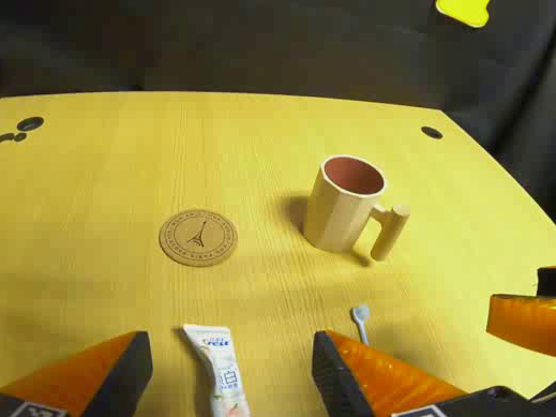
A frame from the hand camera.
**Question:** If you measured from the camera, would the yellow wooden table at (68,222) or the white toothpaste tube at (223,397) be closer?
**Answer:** The white toothpaste tube

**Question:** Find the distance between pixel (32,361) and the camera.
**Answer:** Roughly 22.2 cm

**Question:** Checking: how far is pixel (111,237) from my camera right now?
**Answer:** Roughly 35.5 cm

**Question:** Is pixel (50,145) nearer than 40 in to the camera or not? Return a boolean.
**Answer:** True

